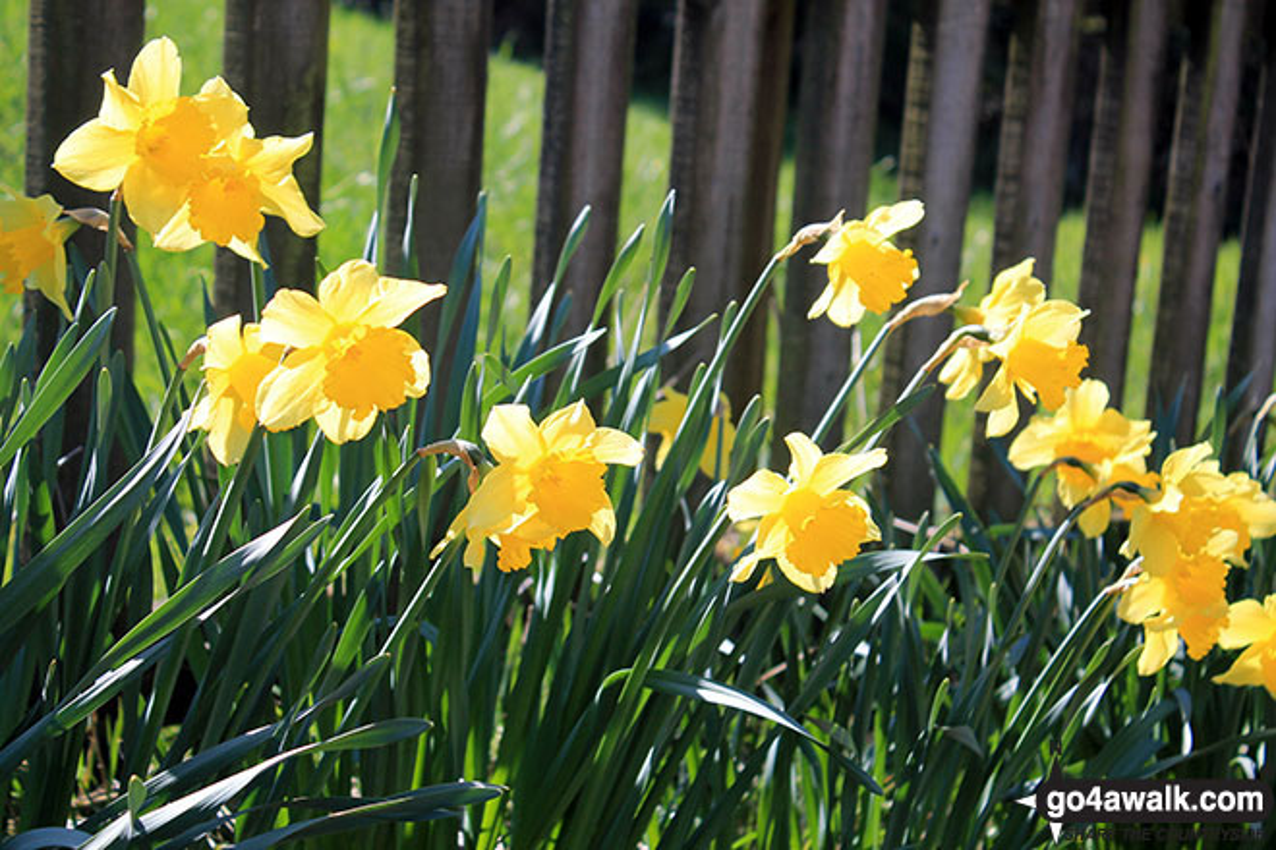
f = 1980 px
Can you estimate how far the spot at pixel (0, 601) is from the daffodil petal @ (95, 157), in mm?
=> The vector from the daffodil petal @ (95, 157) to the spot at pixel (0, 601) has a length of 229 mm.
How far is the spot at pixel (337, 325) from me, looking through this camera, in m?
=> Along the camera's viewing axis, the spot at pixel (337, 325) is 0.958 m out.
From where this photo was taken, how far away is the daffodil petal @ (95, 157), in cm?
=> From the viewpoint of this photo, the daffodil petal @ (95, 157) is 100.2 cm away.
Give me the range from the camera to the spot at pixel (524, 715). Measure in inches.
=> Along the camera's viewing axis, the spot at pixel (524, 715) is 46.6 in out.
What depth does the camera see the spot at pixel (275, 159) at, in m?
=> The range from the camera to the spot at pixel (275, 159) is 1.031 m.
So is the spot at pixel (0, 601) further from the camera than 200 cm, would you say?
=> no
